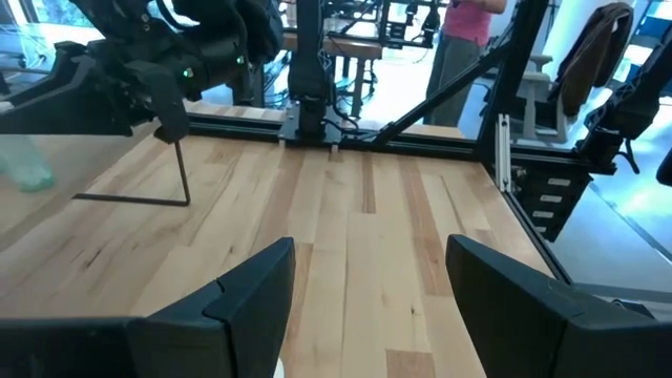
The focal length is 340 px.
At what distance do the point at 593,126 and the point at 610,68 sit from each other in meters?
1.670

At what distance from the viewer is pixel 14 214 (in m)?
0.237

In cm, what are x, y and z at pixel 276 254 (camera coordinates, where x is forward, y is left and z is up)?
(9.0, 1.7, -1.6)

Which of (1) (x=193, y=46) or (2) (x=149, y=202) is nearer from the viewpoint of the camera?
(1) (x=193, y=46)

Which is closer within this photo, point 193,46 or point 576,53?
point 193,46

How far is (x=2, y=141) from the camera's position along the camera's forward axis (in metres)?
0.239

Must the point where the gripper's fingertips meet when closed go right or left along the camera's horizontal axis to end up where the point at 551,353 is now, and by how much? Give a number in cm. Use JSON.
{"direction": "right", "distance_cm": 2.8}

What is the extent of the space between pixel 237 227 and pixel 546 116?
2128mm

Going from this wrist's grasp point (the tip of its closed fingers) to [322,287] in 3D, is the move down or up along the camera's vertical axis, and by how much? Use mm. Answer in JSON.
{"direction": "down", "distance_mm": 91}

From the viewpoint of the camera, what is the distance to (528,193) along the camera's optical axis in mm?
746

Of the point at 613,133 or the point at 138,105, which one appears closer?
the point at 138,105

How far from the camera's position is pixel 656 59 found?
58.3 cm

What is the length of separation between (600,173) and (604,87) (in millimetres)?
1717

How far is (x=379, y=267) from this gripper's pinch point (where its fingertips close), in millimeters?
333

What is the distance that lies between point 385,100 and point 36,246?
301.5 cm

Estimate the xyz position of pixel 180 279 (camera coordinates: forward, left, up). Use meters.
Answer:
(0.384, 0.181, -0.099)

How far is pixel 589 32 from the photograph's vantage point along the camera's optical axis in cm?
194.9

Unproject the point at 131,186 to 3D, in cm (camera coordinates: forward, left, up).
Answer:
(52.8, 32.5, 0.9)

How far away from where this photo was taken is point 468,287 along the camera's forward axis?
3.56 inches

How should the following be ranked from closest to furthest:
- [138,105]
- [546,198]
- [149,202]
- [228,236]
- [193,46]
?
1. [138,105]
2. [193,46]
3. [228,236]
4. [149,202]
5. [546,198]

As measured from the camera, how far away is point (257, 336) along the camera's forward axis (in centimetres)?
7.2

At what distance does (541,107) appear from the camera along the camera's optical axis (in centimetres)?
200.1

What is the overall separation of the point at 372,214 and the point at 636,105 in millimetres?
550

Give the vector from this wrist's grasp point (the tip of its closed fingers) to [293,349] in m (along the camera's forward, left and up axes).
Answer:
(0.218, 0.055, -0.133)

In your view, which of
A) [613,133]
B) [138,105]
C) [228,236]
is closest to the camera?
[138,105]

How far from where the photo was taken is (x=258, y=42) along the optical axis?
36.0cm

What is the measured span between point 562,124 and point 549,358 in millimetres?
2327
